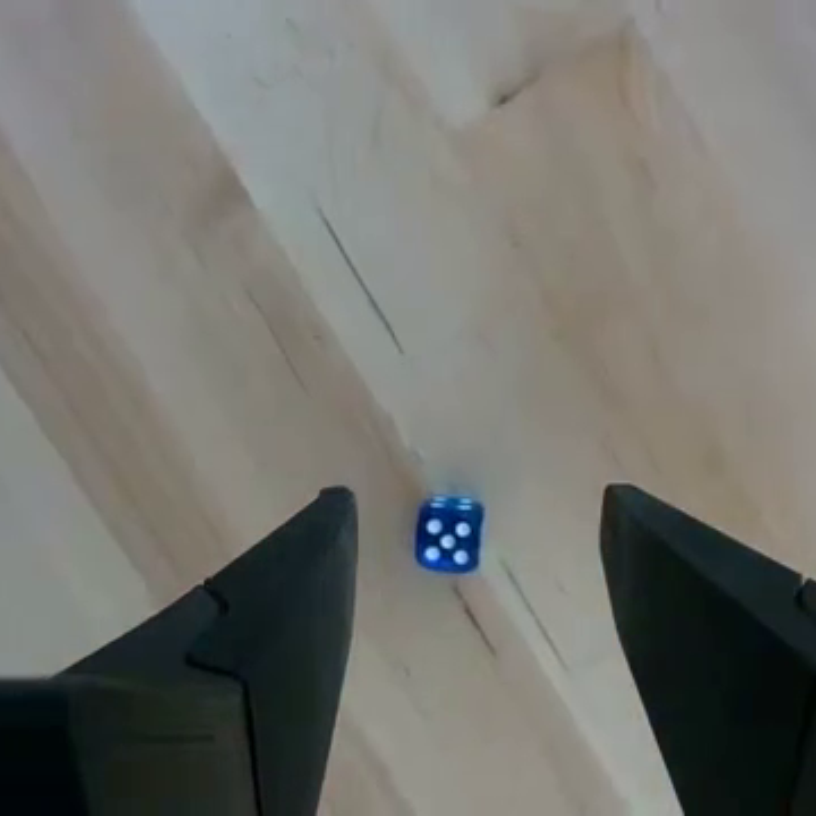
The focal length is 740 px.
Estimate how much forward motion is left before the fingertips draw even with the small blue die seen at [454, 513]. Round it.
Something like 4 cm.
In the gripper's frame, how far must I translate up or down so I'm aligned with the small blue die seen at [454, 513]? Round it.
You'd move 2 cm down.
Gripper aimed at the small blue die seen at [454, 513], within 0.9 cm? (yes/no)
No
